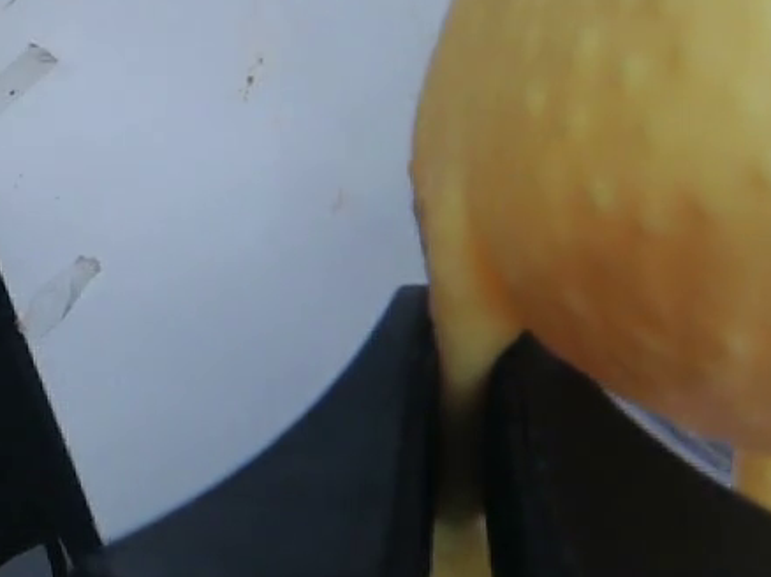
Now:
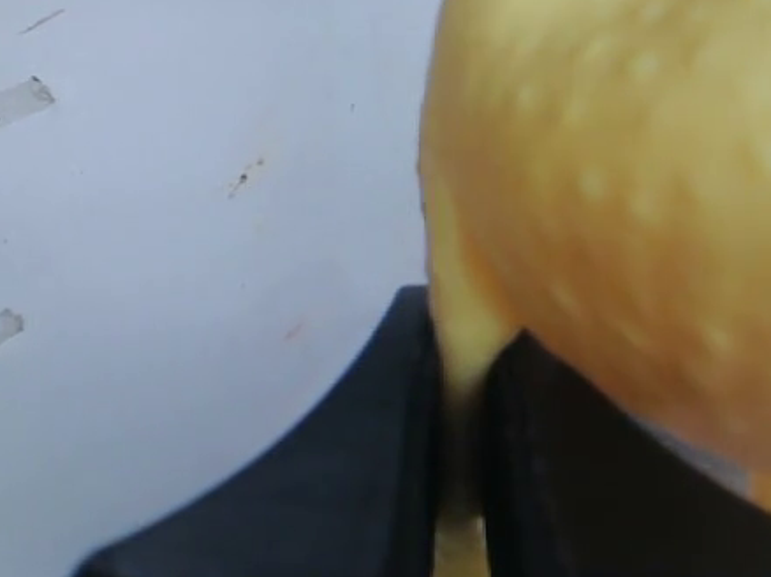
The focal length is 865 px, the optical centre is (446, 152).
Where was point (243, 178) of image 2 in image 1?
[250, 80]
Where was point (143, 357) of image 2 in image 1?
[211, 263]
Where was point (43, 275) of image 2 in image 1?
[100, 218]
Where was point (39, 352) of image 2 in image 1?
[120, 285]
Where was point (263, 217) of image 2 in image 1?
[279, 109]
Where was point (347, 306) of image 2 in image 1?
[379, 167]
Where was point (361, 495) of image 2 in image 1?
on the gripper
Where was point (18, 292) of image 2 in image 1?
[84, 239]
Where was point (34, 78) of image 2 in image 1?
[32, 45]
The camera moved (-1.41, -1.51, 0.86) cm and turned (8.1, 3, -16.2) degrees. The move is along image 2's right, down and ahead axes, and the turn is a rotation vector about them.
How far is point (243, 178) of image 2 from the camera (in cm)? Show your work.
Match in image 1: (250, 80)
Lens distortion: small
Without the rotation = (250, 80) rotated by (-8.1, -3, 16.2) degrees = (215, 142)
Parallax in y = 142 - 178 = -36 px
Pixels from centre = 142 - 152 = -10 px
Depth = (focal length * move down - pixels from centre * move ahead) / parallax = (865 * (-1.51) - (-10) * 0.86) / (-36) = (-1306.15 - (-8.6)) / (-36) = -1297.55 / (-36) = 36.0 cm
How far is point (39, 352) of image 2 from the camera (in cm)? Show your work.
Match in image 1: (120, 285)
Lens distortion: small
Without the rotation = (120, 285) rotated by (-8.1, -3, 16.2) degrees = (16, 308)
Parallax in y = 308 - 352 = -44 px
Pixels from centre = 308 - 152 = 156 px
Depth = (focal length * move down - pixels from centre * move ahead) / parallax = (865 * (-1.51) - 156 * 0.86) / (-44) = (-1306.15 - 134.16) / (-44) = -1440.31 / (-44) = 32.7 cm
